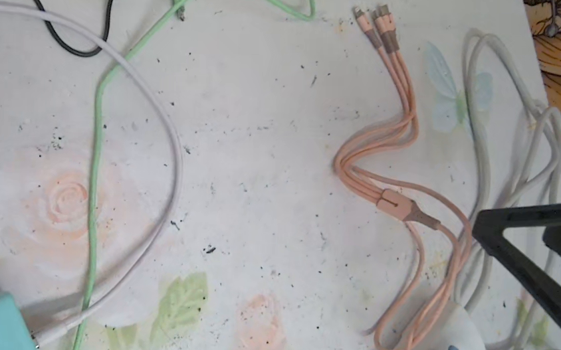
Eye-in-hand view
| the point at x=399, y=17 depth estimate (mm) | 471 |
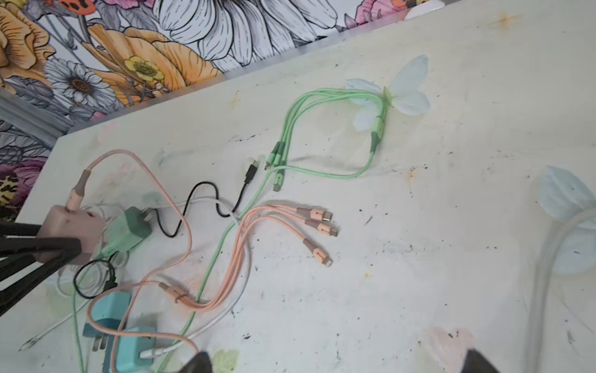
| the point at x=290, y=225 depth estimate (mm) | 349 |
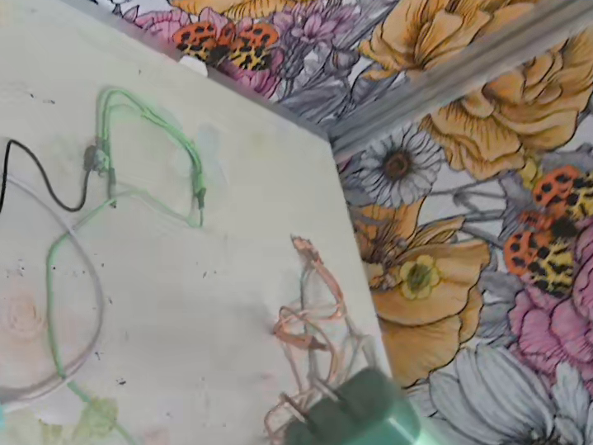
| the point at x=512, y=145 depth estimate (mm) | 888 |
